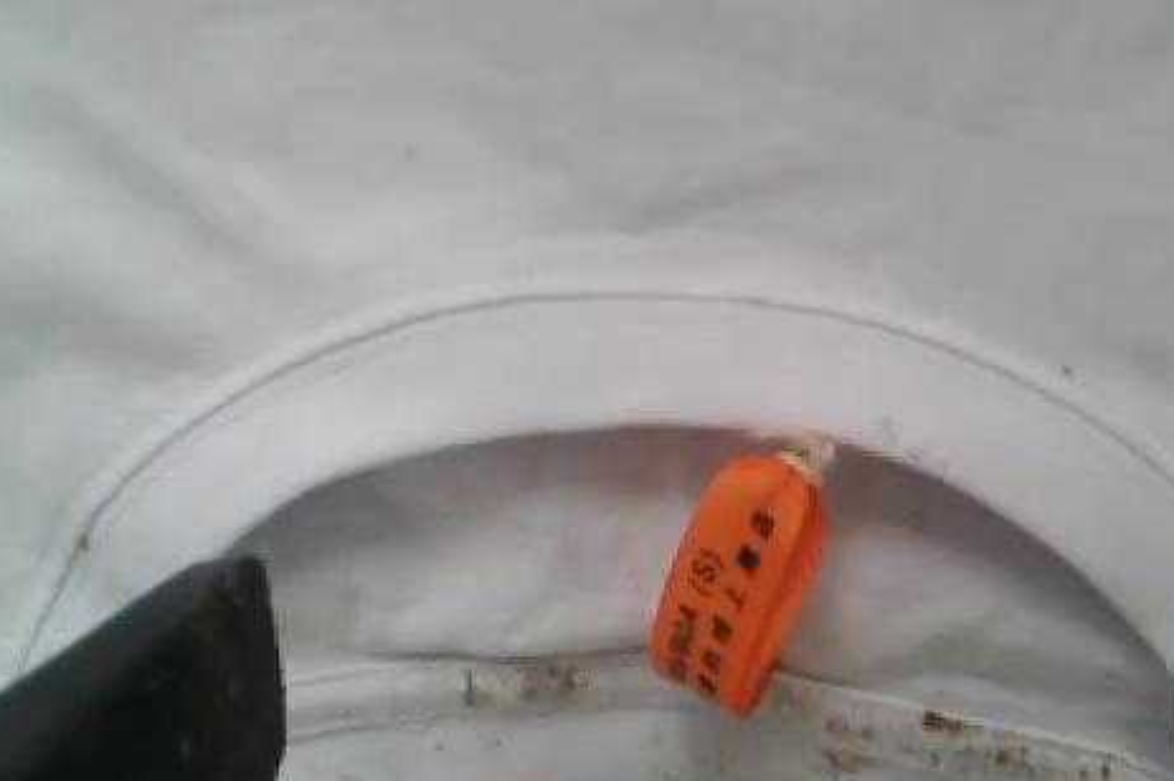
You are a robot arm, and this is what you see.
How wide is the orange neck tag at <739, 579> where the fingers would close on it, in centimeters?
1.7 centimeters
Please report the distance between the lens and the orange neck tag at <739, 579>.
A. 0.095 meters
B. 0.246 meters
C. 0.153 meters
C.
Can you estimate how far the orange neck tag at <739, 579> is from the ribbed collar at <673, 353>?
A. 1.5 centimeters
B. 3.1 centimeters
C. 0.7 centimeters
B.
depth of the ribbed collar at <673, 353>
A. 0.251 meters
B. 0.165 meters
B.
